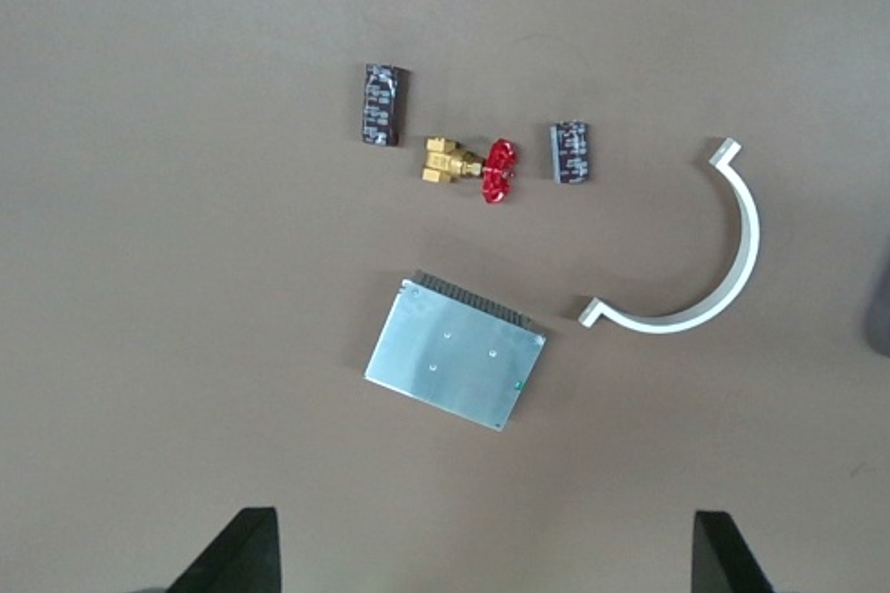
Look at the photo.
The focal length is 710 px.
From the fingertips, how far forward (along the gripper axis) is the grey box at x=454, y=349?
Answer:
about 17.1 inches
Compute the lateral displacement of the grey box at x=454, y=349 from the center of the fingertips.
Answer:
left 2.2 inches
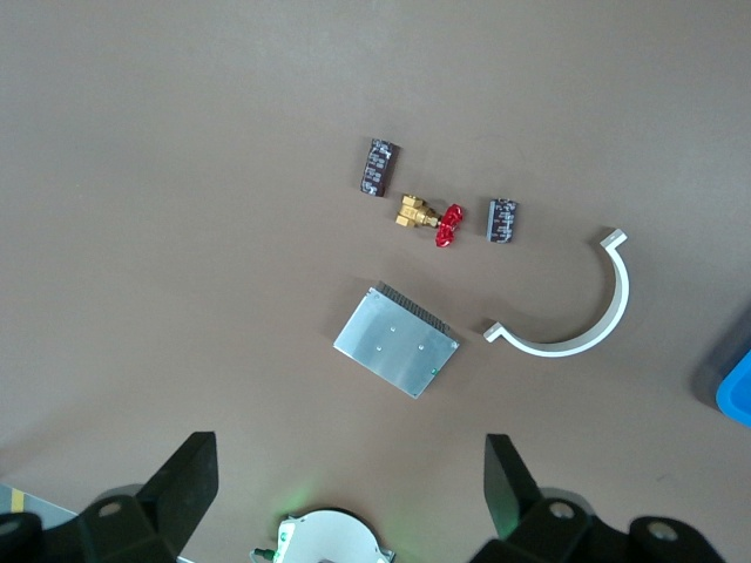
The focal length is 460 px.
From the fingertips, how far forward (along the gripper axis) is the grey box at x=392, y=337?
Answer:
about 16.0 inches
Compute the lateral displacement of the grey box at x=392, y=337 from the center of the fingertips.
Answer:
right 1.0 inches
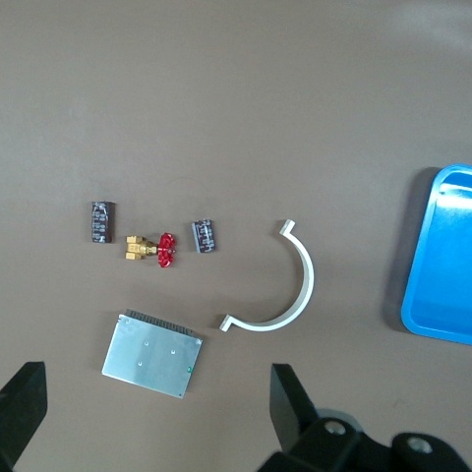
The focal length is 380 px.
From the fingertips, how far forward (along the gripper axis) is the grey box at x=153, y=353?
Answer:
about 15.7 inches
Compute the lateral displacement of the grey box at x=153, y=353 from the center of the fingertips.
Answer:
left 1.3 inches
